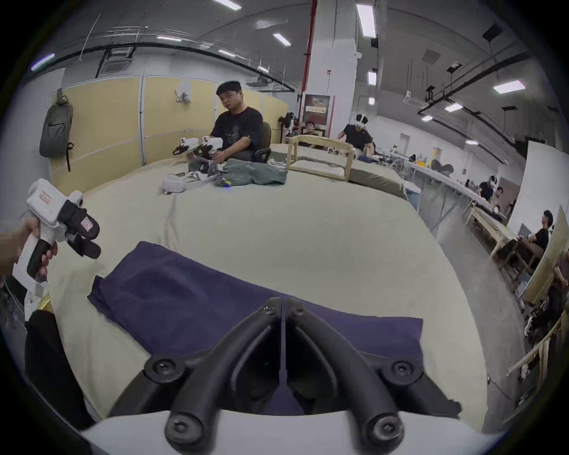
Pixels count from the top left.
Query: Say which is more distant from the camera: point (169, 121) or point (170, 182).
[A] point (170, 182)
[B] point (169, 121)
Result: [B]
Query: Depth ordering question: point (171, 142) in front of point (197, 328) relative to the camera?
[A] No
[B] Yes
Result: [A]
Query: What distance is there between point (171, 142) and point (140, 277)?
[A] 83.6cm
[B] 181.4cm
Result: [B]
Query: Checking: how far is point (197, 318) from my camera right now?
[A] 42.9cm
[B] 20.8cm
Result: [B]
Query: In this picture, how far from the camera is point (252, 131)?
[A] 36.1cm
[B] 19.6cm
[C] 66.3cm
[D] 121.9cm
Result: [D]
